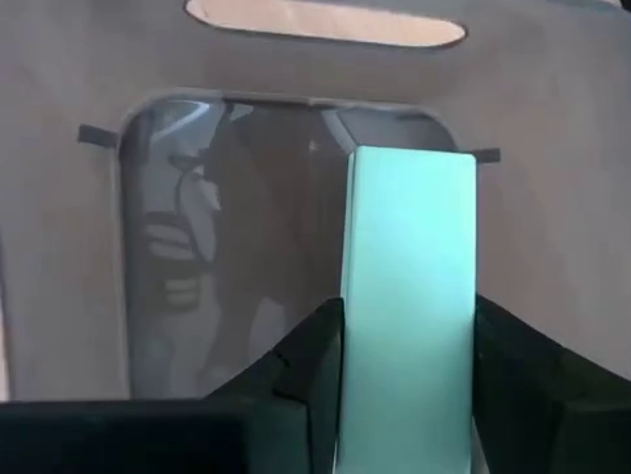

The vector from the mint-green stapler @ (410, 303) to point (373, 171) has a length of 31 millimetres.
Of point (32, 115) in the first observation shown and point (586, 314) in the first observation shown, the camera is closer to point (32, 115) in the first observation shown.
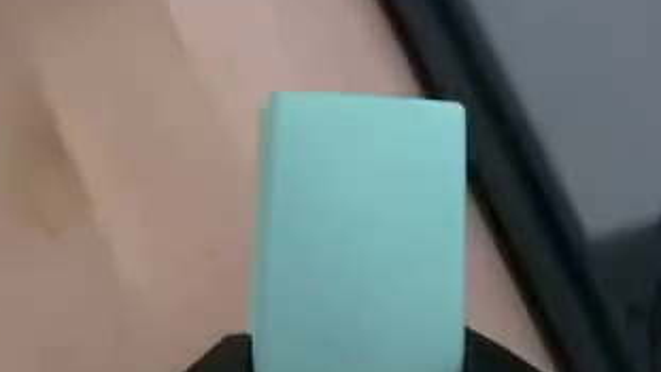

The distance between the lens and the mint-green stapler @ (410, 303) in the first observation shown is 92 millimetres.
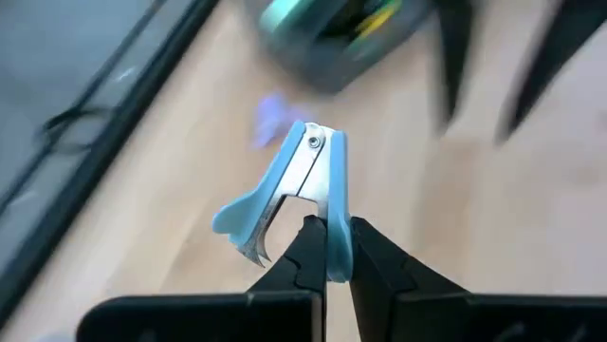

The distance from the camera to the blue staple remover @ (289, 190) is 113 millimetres.
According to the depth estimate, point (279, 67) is 356 millimetres from the camera.
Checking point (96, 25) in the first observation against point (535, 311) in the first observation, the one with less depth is point (96, 25) in the first observation.
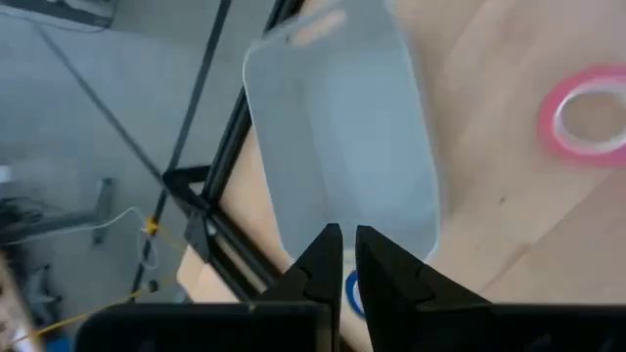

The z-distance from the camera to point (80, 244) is 3044 millimetres.
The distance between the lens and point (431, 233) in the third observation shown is 263 millimetres.
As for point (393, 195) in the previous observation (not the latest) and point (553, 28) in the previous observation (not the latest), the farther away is point (393, 195) in the previous observation (not the latest).
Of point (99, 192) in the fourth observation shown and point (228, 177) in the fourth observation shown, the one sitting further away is point (99, 192) in the fourth observation shown.
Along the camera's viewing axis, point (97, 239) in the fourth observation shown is 2794 millimetres out.
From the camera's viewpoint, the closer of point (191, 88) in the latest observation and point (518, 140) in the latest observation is point (518, 140) in the latest observation.
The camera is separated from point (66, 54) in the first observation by 145 millimetres.
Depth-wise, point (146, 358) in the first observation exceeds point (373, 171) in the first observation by 63 millimetres.
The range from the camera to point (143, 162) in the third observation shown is 315 millimetres.
